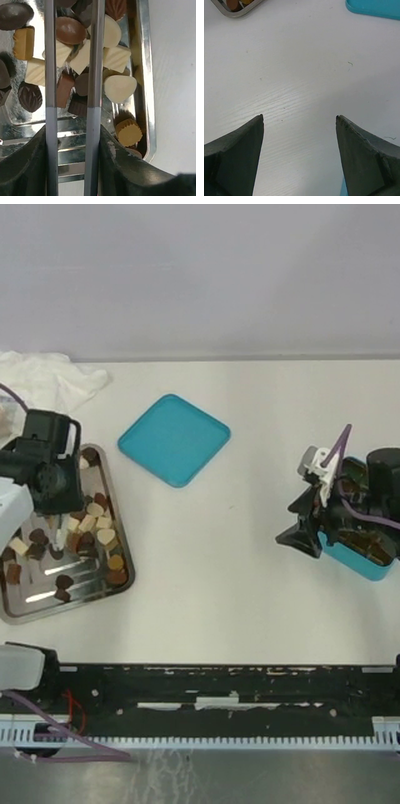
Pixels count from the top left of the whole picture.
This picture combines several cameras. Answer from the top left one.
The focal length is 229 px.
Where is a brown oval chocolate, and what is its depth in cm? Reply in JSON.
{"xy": [69, 29], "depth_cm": 21.8}
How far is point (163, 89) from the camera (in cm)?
26.0
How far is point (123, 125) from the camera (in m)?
0.261
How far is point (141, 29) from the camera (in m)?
0.227
